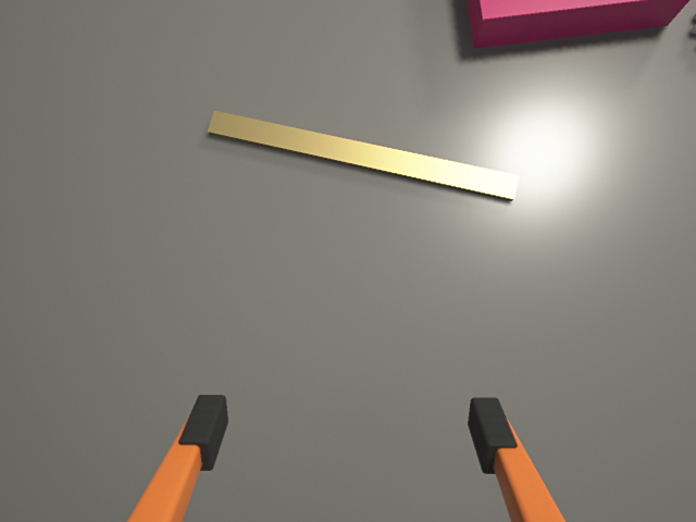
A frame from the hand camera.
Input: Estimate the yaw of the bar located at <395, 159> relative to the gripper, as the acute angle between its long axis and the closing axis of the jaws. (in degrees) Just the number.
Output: 14
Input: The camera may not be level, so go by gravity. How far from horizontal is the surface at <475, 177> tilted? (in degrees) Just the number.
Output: 0
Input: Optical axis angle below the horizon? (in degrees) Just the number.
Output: 79
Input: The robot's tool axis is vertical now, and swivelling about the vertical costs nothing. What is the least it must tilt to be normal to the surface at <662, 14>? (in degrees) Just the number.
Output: 90
